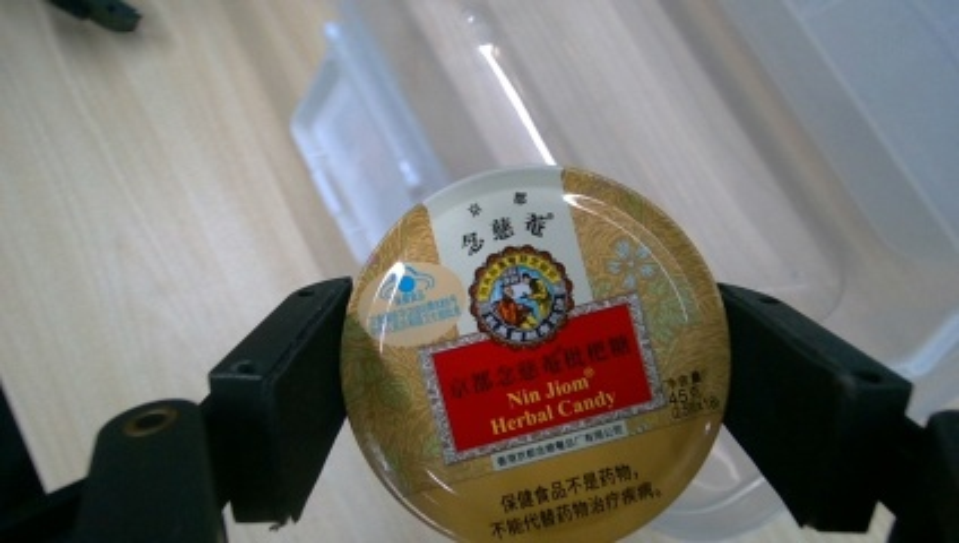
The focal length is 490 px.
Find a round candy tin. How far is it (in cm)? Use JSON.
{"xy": [537, 335], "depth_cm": 7.6}
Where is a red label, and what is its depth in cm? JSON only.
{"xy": [516, 390], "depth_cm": 7.6}
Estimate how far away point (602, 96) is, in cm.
26.5
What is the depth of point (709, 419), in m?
0.08
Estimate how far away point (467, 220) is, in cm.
7.7
